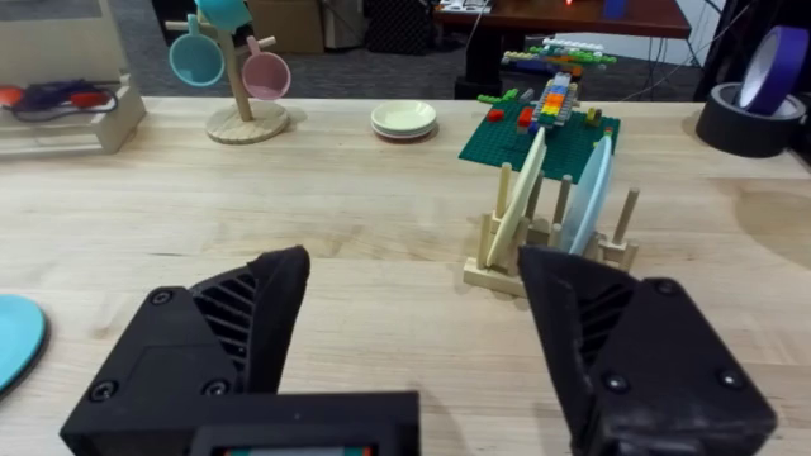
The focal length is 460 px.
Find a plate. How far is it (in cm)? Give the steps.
Position in the image: (403, 115)
Endpoints: (371, 116), (435, 116)
Size in the image = 435 - 371 = 64 px
Real size: about 7.8 cm
Depth = focal length * real size / size in the image = 460 * 7.8 / 64 = 56.1 cm
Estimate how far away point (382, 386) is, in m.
0.31
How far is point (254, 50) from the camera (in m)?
0.53
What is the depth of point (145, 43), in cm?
334.6
